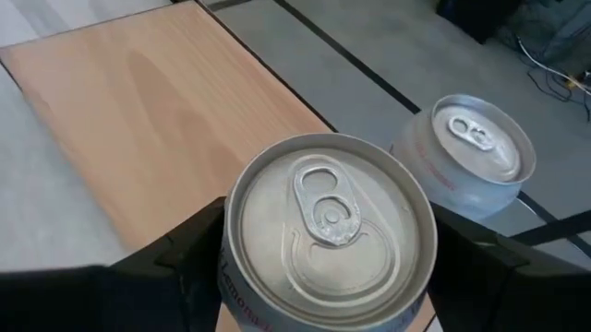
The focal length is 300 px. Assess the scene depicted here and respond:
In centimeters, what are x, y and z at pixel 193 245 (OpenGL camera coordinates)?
(-2.4, -1.9, -7.2)

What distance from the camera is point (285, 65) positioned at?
1547 millimetres

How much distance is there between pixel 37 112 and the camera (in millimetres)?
241

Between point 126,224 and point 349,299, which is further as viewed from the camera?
point 126,224

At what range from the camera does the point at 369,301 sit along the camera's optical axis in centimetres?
7.3

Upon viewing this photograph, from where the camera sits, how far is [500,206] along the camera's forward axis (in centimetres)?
14.1

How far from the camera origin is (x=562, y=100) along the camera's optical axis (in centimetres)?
187.1

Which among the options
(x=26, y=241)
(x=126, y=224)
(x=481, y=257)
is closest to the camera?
(x=481, y=257)

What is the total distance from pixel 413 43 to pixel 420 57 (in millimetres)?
130

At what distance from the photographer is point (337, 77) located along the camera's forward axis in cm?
157.1

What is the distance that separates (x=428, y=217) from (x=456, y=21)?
250.7 cm

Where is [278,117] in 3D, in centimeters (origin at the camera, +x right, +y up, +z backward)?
(-1.5, 4.6, -28.9)

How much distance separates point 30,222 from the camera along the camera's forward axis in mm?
239

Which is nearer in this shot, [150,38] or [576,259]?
[150,38]

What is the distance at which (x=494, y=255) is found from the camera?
67 millimetres

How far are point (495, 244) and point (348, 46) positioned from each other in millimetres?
1822

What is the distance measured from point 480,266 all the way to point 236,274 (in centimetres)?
5.9

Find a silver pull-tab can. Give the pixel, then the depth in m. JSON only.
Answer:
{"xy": [328, 231], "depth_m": 0.079}
